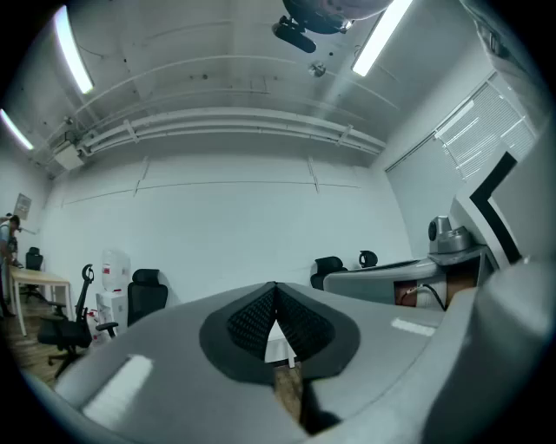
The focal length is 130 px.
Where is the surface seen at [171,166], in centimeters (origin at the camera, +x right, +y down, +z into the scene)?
(-146.3, -72.1, 143.5)

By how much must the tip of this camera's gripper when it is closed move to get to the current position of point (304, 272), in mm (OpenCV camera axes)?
(278, 534, 1253)

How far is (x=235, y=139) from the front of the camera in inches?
71.63

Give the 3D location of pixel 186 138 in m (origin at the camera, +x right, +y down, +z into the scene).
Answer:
(-1.468, -1.299, 1.641)

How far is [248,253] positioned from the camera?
1.315 metres

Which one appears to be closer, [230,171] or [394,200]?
[230,171]

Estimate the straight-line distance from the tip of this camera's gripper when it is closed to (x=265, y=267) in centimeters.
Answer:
127.8

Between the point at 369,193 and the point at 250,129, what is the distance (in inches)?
86.03

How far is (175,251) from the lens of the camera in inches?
45.07

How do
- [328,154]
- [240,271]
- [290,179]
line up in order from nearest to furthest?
[240,271] → [290,179] → [328,154]

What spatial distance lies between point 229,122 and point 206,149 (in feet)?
1.918

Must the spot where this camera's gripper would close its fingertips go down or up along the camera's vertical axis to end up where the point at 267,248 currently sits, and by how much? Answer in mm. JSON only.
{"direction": "down", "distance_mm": 258}

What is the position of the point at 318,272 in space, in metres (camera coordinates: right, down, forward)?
(0.422, 0.566, 1.295)

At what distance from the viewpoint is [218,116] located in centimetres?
125.3

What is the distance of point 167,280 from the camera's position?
1.025 m

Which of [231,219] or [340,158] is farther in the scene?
[340,158]

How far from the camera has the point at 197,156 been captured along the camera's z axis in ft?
5.156

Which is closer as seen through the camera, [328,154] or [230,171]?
[230,171]

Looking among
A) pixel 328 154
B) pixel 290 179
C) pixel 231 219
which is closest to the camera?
pixel 231 219

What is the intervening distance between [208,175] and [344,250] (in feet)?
6.492

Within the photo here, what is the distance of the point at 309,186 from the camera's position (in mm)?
1778

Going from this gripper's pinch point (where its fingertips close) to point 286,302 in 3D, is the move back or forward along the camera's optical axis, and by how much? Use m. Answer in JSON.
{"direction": "back", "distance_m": 0.020}

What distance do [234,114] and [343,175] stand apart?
73.20 inches

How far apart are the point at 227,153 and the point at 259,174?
60.1 cm

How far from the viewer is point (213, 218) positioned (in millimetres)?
1352

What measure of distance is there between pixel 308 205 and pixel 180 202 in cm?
158.0

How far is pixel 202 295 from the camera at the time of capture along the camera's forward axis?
107.2 cm
